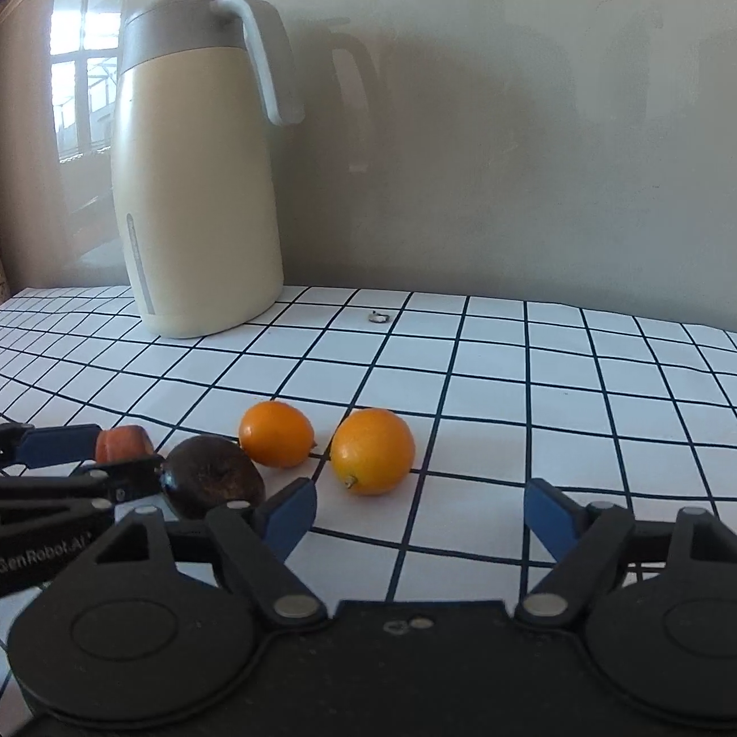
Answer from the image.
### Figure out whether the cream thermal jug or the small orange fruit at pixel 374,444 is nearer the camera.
The small orange fruit

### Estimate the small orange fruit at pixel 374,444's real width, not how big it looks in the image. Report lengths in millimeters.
Approximately 35 millimeters

